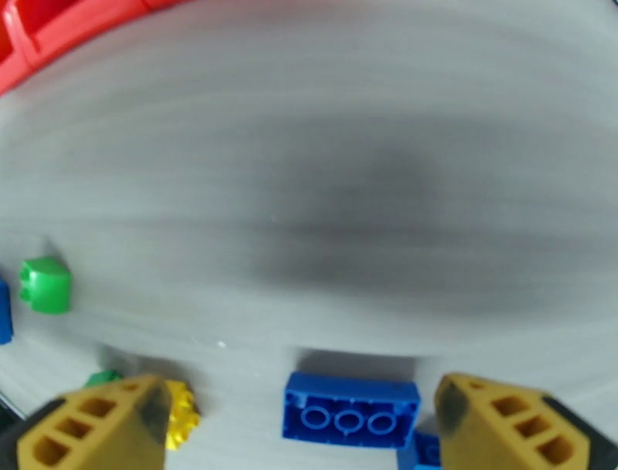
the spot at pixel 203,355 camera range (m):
0.16
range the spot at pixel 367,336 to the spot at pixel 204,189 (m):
0.11
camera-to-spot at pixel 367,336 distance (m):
0.15
